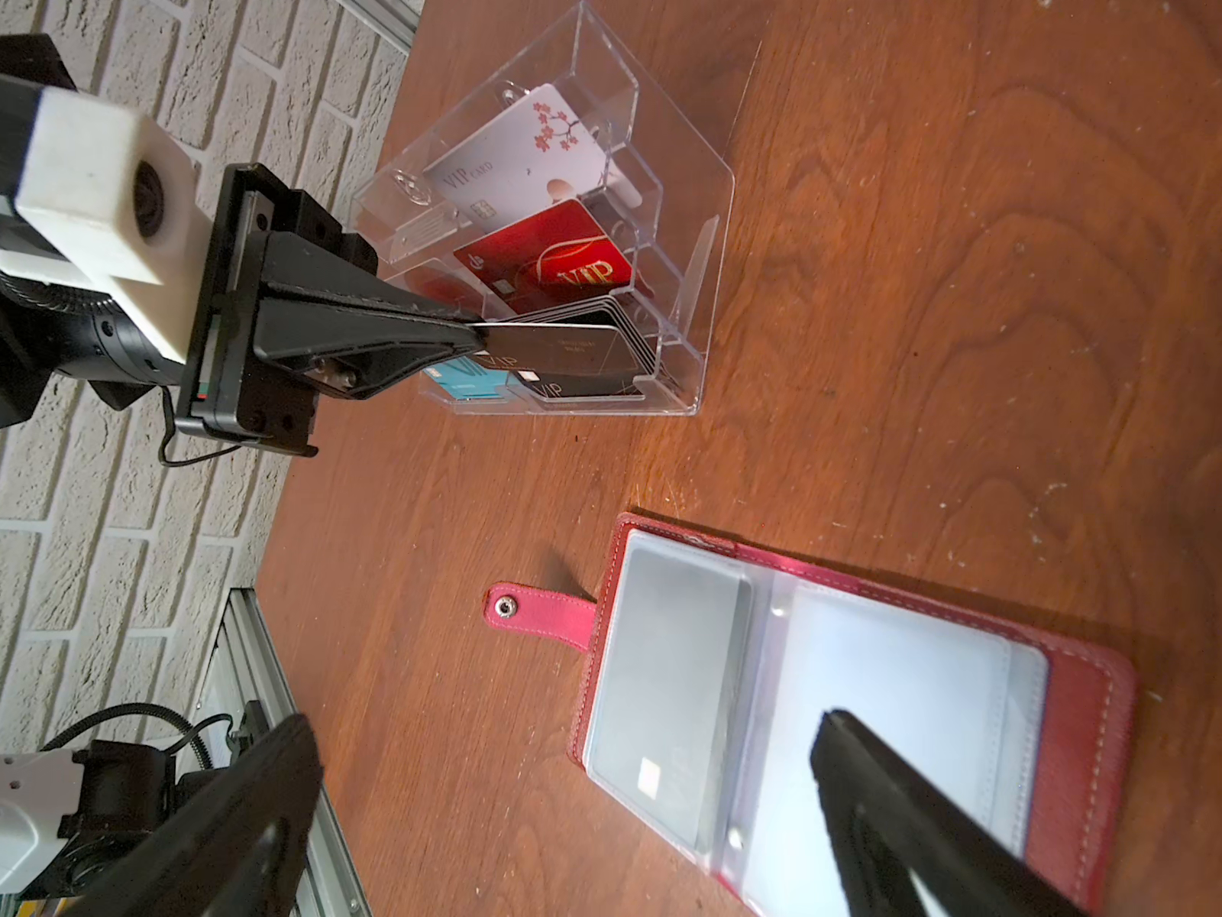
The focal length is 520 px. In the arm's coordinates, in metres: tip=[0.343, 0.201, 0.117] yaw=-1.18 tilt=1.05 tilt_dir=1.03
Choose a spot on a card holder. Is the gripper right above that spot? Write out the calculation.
Card holder: pixel (1084, 754)
Going straight down, the gripper lands at: (790, 689)
Offset right in the image: about 0.065 m
Offset up in the image: about -0.008 m
Image right, in the arm's axes = (cos(yaw), sin(yaw)) = (cos(-1.18), sin(-1.18)) = (0.381, -0.925)
Image up, in the arm's axes = (-sin(yaw), cos(yaw)) = (0.925, 0.381)
Move = offset right * image right + offset up * image up = 0.065 * (0.381, -0.925) + (-0.008) * (0.925, 0.381) = (0.017, -0.063) m
Target = tip + move = (0.343, 0.201) + (0.017, -0.063) = (0.360, 0.138) m
Length of the move = sqrt(0.017^2 + (-0.063)^2) = 0.065 m
Lined up (within 0.02 m)? 0.065 >= 0.02, so no
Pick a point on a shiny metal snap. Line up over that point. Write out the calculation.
Shiny metal snap: pixel (505, 608)
Going straight down, the gripper lands at: (790, 689)
Offset right in the image: about -0.125 m
Offset up in the image: about 0.025 m
Image right, in the arm's axes = (cos(yaw), sin(yaw)) = (cos(-1.18), sin(-1.18)) = (0.381, -0.925)
Image up, in the arm's axes = (-sin(yaw), cos(yaw)) = (0.925, 0.381)
Move = offset right * image right + offset up * image up = -0.125 * (0.381, -0.925) + 0.025 * (0.925, 0.381) = (-0.024, 0.125) m
Target = tip + move = (0.343, 0.201) + (-0.024, 0.125) = (0.319, 0.326) m
Length of the move = sqrt((-0.024)^2 + 0.125^2) = 0.127 m
Already lined up (within 0.02 m)? 0.127 >= 0.02, so no
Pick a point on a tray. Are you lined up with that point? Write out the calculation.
Tray: pixel (718, 238)
Going straight down, the gripper lands at: (790, 689)
Offset right in the image: about -0.013 m
Offset up in the image: about 0.171 m
Image right, in the arm's axes = (cos(yaw), sin(yaw)) = (cos(-1.18), sin(-1.18)) = (0.381, -0.925)
Image up, in the arm's axes = (-sin(yaw), cos(yaw)) = (0.925, 0.381)
Move = offset right * image right + offset up * image up = -0.013 * (0.381, -0.925) + 0.171 * (0.925, 0.381) = (0.153, 0.077) m
Target = tip + move = (0.343, 0.201) + (0.153, 0.077) = (0.496, 0.278) m
Length of the move = sqrt(0.153^2 + 0.077^2) = 0.171 m
Lined up (within 0.02 m)? 0.171 >= 0.02, so no
